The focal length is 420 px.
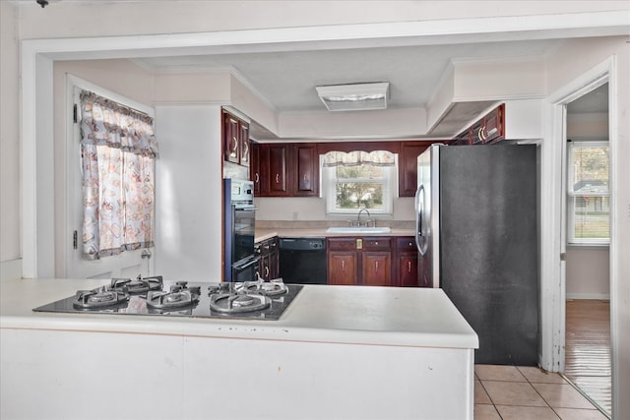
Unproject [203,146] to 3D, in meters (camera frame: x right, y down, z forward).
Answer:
(-0.91, -0.52, 3.38)

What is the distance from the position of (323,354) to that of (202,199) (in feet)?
7.84

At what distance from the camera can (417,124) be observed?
4973 mm

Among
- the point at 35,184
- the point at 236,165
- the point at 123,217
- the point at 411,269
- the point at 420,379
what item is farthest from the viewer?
the point at 411,269

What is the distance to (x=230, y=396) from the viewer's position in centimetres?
131

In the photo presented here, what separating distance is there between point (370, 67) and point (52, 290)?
108 inches

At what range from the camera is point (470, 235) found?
10.6ft

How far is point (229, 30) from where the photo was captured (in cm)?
192

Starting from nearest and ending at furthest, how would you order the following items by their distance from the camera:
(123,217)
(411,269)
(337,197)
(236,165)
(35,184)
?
(35,184), (123,217), (236,165), (411,269), (337,197)

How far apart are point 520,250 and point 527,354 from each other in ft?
2.67

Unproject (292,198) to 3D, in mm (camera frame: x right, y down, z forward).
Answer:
(-302, -161, 5668)

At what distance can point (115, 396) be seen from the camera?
136 cm

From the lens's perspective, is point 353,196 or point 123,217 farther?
point 353,196

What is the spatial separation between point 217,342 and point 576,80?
2.62 metres

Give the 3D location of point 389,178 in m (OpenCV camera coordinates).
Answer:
(1.00, -0.42, 5.59)

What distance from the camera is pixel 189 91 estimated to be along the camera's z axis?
3381 mm

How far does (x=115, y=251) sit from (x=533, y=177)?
3.08 m

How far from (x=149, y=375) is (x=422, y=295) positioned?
1046 mm

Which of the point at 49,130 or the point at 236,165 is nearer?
the point at 49,130

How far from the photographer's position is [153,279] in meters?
1.85

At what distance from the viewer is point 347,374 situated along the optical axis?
1.26 metres

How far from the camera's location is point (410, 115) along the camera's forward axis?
499 centimetres
